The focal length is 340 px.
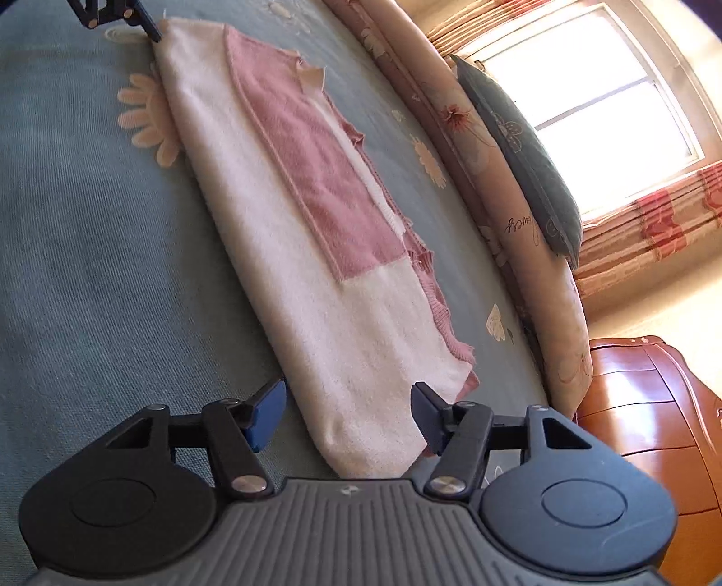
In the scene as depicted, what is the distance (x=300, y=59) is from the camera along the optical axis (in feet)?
1.147

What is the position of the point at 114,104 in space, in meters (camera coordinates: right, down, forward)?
(-0.165, -0.144, 0.159)

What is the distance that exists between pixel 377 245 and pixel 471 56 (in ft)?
8.532

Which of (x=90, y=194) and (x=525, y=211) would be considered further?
(x=525, y=211)

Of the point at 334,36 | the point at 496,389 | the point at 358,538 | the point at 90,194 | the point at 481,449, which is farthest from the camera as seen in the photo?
the point at 334,36

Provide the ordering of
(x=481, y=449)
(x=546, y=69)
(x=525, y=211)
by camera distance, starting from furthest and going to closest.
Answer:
(x=546, y=69) > (x=525, y=211) > (x=481, y=449)

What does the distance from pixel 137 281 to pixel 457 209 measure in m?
0.729

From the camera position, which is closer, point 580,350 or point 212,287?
point 212,287

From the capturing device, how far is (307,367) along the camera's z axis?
0.197 m

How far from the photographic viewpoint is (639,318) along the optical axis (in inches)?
60.56

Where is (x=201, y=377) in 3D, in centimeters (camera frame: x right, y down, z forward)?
(-7.7, 3.4, 16.0)

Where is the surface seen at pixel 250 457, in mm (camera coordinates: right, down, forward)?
(-22, 32, 66)

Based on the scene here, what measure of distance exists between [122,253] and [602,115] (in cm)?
282.8

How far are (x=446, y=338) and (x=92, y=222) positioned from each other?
336mm

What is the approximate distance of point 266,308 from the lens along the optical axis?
0.195 metres

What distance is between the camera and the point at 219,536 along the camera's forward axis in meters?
0.042

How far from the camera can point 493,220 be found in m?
0.808

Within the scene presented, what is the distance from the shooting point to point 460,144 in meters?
0.780

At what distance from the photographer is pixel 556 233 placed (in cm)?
77.9

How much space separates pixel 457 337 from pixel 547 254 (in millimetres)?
554

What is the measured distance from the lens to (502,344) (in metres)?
0.601

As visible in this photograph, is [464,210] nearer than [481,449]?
No

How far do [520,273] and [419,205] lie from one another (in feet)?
1.479
